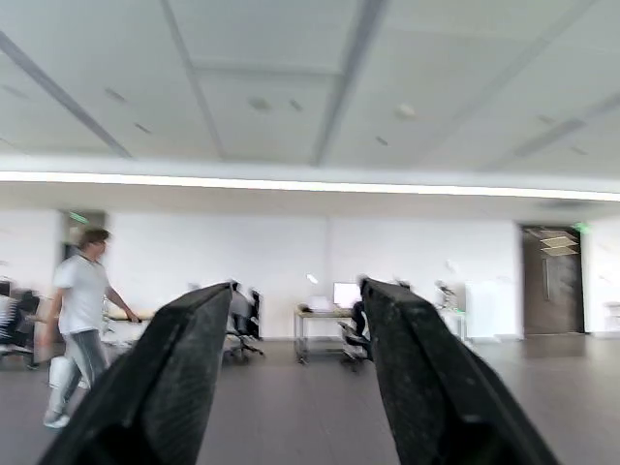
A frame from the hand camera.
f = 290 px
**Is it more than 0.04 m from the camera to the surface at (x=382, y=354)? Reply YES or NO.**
YES

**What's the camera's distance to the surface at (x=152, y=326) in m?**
That's 0.072 m.

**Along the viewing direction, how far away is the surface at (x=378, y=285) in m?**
About 0.088 m from the camera.

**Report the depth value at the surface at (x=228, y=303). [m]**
Roughly 0.096 m from the viewpoint.

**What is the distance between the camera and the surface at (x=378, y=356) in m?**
Depth: 0.083 m.

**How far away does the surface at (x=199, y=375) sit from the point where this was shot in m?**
Close to 0.075 m.

